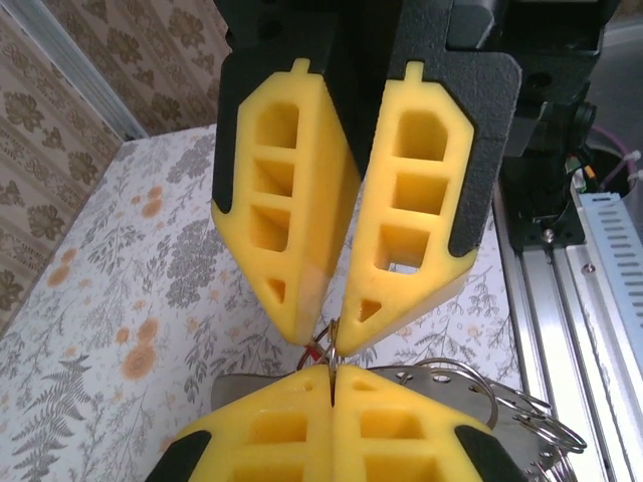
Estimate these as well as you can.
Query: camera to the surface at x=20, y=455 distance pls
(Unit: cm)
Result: About 45.4 centimeters.
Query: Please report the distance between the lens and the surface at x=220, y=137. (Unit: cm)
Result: About 9.5 centimeters.
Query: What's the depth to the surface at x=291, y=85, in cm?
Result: About 8.9 centimeters.
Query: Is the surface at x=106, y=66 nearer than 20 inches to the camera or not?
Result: No.
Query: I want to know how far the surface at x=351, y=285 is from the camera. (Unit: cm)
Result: About 8.7 centimeters.
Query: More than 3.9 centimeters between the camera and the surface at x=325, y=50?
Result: Yes.
